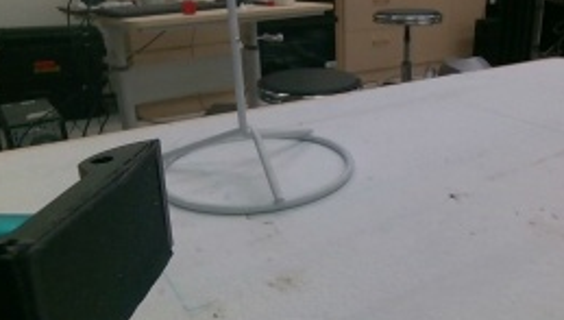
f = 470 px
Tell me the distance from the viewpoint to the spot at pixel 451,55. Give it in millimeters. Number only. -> 3326
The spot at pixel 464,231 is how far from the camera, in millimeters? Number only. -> 247
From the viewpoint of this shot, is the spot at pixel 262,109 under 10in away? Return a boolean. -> False
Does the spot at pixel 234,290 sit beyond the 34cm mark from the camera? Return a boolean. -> False
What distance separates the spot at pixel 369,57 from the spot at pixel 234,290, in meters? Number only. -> 3.004
